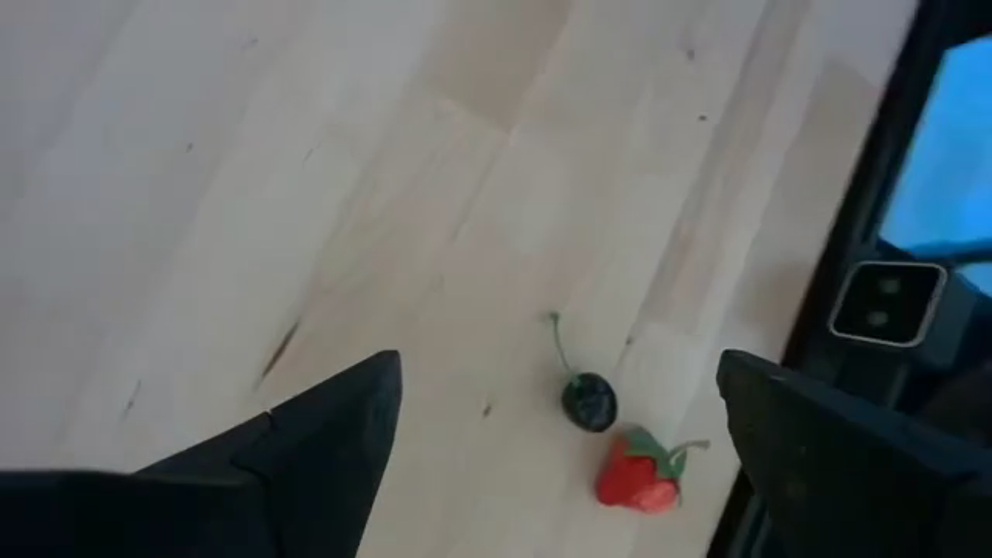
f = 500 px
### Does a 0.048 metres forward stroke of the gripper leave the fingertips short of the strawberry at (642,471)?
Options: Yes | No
Yes

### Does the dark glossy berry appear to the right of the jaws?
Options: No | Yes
Yes

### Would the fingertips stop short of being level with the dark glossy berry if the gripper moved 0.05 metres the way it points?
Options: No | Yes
Yes

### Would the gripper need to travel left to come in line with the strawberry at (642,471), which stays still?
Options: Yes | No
No

